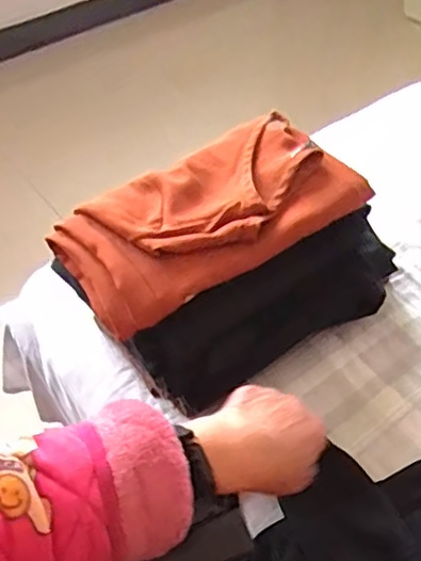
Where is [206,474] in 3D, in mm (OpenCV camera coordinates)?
(-2, 128, 408)

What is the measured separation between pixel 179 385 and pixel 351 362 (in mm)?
174

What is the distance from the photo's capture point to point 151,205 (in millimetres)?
603

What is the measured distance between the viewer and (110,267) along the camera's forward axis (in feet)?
1.803

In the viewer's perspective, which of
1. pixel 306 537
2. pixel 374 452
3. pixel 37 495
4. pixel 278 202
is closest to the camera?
pixel 37 495

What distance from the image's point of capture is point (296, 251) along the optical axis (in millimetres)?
575

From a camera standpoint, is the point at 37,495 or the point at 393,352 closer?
the point at 37,495

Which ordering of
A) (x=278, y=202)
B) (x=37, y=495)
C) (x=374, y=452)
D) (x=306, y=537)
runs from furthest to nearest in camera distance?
1. (x=278, y=202)
2. (x=374, y=452)
3. (x=306, y=537)
4. (x=37, y=495)

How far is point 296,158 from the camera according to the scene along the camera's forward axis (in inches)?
24.26

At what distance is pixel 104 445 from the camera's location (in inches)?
14.86

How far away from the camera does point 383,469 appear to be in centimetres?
52.1

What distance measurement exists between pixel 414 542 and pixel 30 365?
51.2cm

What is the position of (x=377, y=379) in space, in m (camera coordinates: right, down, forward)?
(0.160, 0.095, 0.586)

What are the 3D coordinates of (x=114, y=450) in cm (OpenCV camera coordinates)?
(-5.5, 10.1, 37.2)

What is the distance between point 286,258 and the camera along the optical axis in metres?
0.572

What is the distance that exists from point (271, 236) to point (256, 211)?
25mm

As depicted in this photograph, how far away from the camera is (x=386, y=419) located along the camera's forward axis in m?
0.555

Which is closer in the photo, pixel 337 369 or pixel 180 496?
pixel 180 496

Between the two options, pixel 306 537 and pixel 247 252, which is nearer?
pixel 306 537

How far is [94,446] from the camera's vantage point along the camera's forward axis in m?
0.378

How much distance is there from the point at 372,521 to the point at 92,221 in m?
0.354

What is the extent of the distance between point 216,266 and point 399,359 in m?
0.201

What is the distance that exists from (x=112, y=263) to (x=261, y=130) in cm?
22.5
